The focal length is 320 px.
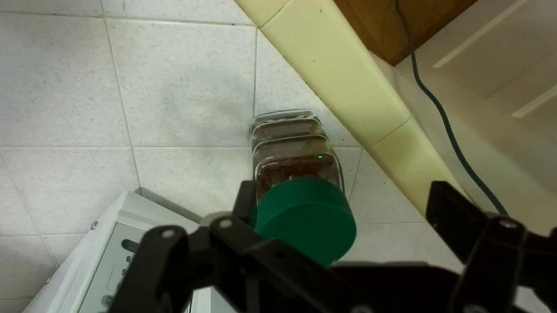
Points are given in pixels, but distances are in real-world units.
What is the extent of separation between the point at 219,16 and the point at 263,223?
0.151 meters

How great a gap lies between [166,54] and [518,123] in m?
0.812

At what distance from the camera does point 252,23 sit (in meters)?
0.237

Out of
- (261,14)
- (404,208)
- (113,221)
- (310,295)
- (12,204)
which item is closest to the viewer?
(310,295)

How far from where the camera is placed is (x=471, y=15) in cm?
109.3

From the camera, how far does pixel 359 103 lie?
10.99 inches

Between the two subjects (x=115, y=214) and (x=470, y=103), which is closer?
(x=115, y=214)

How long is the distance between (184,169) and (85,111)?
9.3cm

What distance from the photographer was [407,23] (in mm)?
1113

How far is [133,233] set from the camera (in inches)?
10.04

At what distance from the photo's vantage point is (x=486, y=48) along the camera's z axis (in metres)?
0.957

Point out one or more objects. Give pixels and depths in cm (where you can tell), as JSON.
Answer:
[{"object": "cable", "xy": [436, 102]}, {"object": "white tiled counter", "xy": [187, 87], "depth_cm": 25.8}, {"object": "green lid", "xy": [307, 222], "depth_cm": 19.7}]

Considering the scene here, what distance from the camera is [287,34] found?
0.240m

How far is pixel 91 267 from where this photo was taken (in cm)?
21.5

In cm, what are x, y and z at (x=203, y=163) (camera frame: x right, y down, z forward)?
(-7.3, 0.5, 30.0)

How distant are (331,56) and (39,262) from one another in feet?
1.230

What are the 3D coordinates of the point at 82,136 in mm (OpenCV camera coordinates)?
(-168, -18, 272)

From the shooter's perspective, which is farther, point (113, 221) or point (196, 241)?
point (113, 221)
